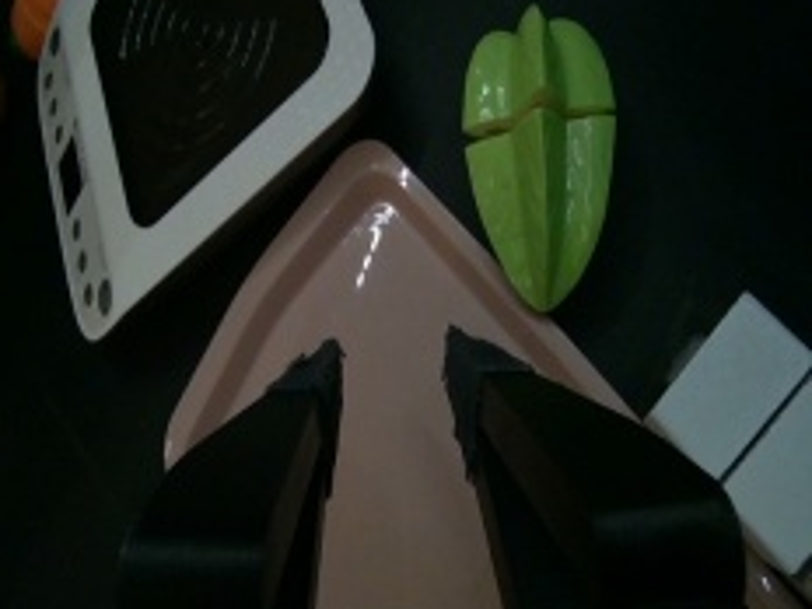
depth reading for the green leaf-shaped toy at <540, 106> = 18 cm
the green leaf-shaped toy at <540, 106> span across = 5 cm
